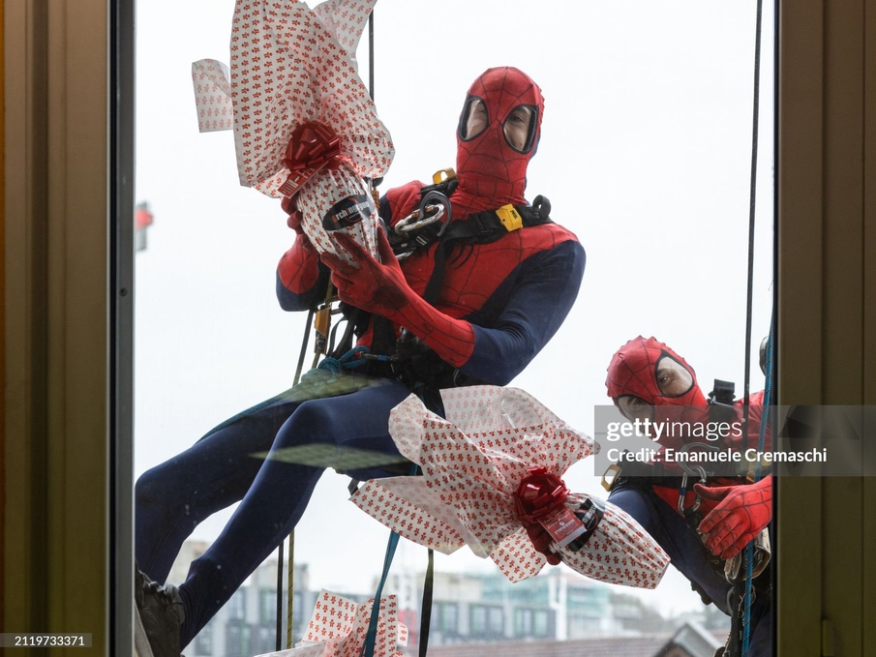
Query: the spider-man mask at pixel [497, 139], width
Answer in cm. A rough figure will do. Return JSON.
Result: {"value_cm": 15}
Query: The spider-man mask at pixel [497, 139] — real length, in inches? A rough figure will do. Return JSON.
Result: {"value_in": 11}
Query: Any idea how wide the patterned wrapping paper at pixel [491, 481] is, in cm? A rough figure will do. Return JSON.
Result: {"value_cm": 29}
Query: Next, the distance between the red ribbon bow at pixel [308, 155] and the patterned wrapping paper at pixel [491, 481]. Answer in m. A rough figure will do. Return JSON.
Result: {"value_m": 0.68}
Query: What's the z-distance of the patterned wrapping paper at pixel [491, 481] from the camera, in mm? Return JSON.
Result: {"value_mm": 2333}
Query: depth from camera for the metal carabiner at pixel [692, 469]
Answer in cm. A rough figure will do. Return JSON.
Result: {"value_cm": 238}
